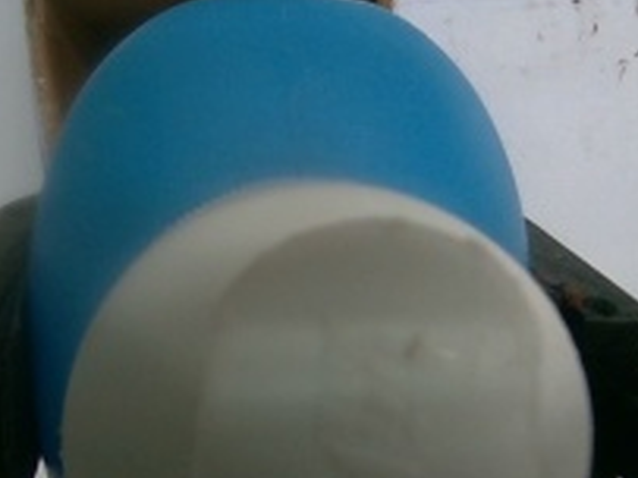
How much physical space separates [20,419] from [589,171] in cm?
35.8

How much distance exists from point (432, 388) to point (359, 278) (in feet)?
0.033

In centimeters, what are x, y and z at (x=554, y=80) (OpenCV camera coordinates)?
(11.7, -8.2, 37.3)

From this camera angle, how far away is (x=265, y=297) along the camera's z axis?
56mm

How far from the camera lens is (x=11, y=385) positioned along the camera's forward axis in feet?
0.233

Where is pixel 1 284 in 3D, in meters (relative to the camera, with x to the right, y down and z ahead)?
(-0.036, 0.005, 0.073)

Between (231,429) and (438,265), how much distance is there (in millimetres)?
22

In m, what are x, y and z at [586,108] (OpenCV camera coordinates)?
(0.134, -0.068, 0.378)

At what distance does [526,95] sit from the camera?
0.372 meters

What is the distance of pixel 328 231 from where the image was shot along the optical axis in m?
0.059

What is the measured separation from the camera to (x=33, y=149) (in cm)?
33.7

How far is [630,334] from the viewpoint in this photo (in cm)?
8.4

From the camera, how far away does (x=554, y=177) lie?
0.381 metres

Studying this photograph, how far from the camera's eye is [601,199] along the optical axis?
38.7 centimetres

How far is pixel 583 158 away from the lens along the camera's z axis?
382 millimetres
